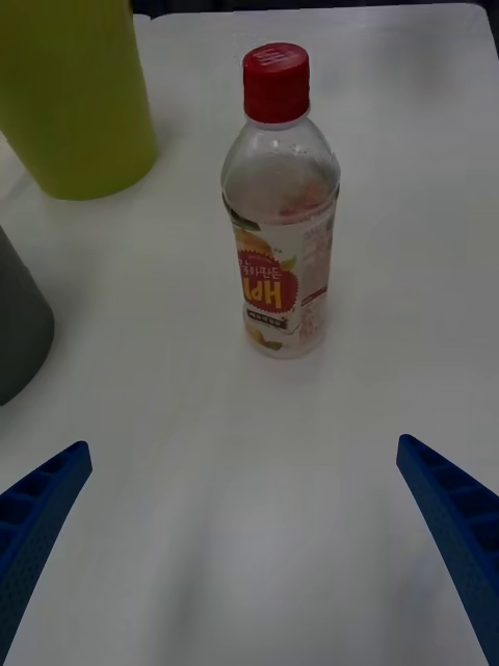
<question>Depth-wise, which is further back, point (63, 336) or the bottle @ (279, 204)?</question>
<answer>Point (63, 336)</answer>
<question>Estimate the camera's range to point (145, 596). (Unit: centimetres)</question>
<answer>25 cm</answer>
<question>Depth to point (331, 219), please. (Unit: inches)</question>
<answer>9 in</answer>
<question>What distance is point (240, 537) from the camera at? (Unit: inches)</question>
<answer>10 in</answer>
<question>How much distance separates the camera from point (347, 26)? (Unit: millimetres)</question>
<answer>686 mm</answer>
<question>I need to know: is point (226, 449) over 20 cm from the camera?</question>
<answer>Yes</answer>
